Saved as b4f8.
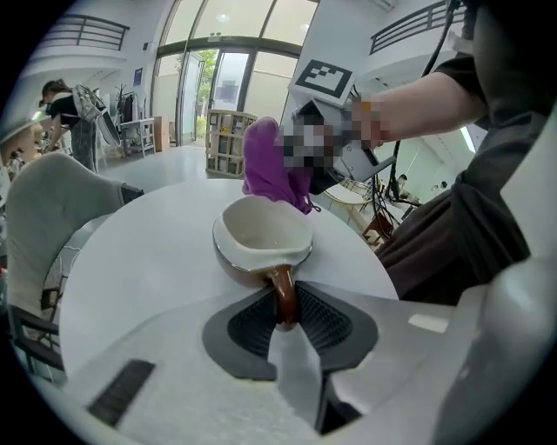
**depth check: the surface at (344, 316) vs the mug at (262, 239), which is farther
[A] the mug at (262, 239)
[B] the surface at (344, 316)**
A

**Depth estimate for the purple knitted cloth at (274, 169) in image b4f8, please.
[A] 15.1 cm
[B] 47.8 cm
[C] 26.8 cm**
A

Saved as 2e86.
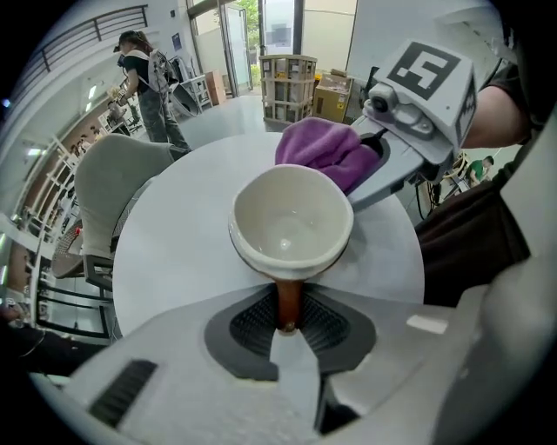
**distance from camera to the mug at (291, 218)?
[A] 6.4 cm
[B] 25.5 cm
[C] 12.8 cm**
C

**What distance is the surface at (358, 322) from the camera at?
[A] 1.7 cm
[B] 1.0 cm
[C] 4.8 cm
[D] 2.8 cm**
C

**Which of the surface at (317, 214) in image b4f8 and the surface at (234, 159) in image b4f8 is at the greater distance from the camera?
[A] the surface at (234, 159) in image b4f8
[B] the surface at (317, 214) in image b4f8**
A

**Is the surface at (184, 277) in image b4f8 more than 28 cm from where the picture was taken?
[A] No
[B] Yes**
A

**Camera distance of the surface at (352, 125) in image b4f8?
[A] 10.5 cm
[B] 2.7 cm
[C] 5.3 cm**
A

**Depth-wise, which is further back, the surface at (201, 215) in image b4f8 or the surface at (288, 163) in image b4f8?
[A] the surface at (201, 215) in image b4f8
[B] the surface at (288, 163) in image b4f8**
A

